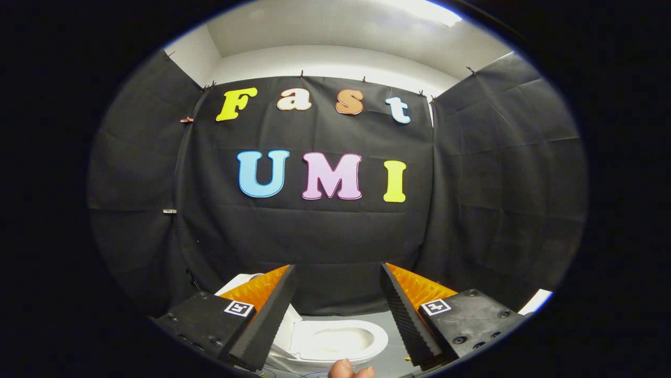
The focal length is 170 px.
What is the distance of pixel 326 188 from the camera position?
1.006 m

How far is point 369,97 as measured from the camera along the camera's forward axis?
113.1 cm

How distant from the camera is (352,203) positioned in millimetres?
1017

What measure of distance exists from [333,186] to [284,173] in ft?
0.996

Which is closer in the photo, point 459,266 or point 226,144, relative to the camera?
point 459,266

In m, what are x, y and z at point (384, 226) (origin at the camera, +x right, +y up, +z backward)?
(0.312, -0.270, -1.039)

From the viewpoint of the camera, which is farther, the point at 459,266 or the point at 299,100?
the point at 299,100

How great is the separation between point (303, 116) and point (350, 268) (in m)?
1.171

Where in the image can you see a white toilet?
(336, 342)

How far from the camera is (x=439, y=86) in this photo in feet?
4.300

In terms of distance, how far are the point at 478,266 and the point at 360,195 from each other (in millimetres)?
896

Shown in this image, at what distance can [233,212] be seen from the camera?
0.908 m

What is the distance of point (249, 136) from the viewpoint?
0.988 meters

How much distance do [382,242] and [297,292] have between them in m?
0.691

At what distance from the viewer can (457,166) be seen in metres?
0.930

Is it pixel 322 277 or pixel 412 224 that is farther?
pixel 412 224

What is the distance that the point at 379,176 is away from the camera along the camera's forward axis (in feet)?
3.496

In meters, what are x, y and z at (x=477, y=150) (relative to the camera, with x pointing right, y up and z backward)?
(0.846, 0.280, -0.750)
